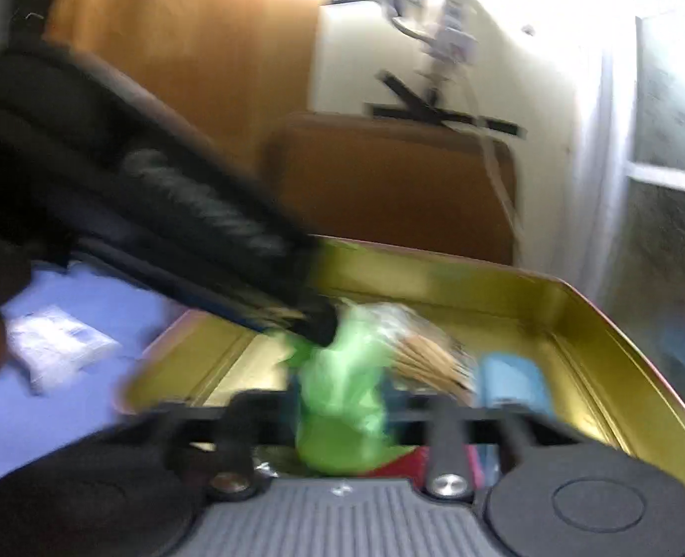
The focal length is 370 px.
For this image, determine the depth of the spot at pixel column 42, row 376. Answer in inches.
7.7
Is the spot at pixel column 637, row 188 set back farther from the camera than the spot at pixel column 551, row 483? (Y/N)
Y.
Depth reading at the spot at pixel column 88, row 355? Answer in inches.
9.2
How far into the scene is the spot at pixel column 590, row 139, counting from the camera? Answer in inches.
17.9
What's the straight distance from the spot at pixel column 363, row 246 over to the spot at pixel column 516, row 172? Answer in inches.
11.1
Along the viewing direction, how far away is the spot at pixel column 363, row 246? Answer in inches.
15.7
